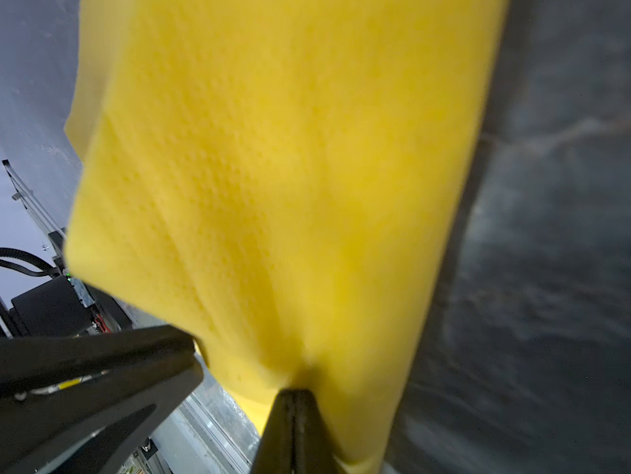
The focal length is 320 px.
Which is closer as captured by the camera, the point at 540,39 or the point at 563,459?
the point at 540,39

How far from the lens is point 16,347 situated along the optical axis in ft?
0.274

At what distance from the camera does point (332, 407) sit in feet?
0.256

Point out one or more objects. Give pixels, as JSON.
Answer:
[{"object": "napkin", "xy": [300, 176]}]

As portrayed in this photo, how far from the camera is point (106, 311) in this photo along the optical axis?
304 mm

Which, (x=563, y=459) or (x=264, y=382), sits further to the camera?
(x=264, y=382)

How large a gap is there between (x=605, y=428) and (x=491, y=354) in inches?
0.59

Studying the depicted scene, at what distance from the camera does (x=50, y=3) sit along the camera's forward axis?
106 mm

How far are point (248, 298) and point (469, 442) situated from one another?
0.173ft

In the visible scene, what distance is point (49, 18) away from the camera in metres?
0.112

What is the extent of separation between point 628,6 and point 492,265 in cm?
2.9

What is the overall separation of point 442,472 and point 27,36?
0.227 metres

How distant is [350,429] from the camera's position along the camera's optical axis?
77mm

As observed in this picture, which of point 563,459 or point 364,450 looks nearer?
point 563,459

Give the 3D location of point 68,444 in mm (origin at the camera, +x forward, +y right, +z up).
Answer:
(80, -65, -51)

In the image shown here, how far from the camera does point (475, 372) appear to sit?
0.058 metres

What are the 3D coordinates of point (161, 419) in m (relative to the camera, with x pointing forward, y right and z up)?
(0.104, -0.051, -0.057)

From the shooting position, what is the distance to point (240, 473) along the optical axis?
0.731 ft
